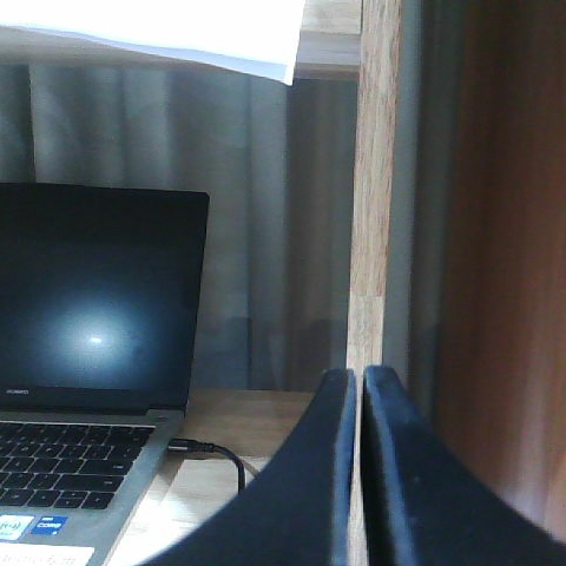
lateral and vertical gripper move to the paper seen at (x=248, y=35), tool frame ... 0.040 m left; 0.072 m up.
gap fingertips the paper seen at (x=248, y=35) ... 0.160 m.
